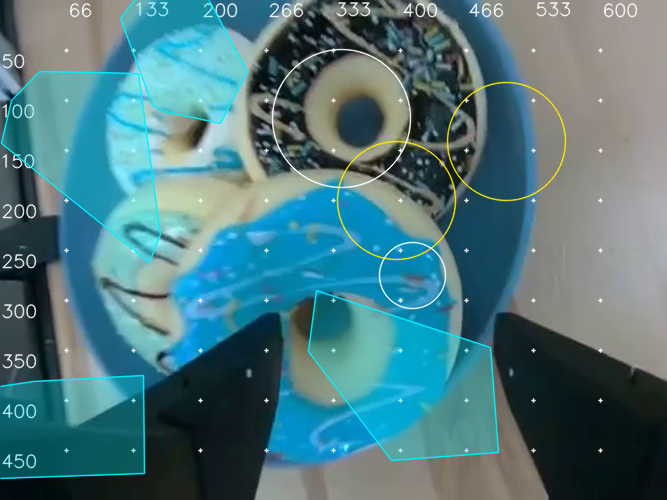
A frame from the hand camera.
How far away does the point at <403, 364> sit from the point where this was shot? The point at <403, 364> sits 11.5 cm from the camera.
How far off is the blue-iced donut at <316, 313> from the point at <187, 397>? The point at <187, 397> and the blue-iced donut at <316, 313> sit about 5.9 cm from each other.
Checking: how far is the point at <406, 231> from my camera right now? The z-distance from the camera to the point at <406, 231> is 10.7 cm.
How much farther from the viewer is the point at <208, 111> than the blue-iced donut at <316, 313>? Behind the blue-iced donut at <316, 313>, at a greater camera distance, sits the point at <208, 111>, by 4.8 cm.
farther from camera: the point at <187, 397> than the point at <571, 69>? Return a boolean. False
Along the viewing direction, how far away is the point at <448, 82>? The camera's distance to the point at <448, 82> comes out to 13.2 cm.
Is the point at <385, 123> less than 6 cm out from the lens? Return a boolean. False
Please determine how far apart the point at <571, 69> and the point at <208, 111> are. Taking depth into account, the point at <571, 69> and the point at <208, 111> are 13.1 cm apart.
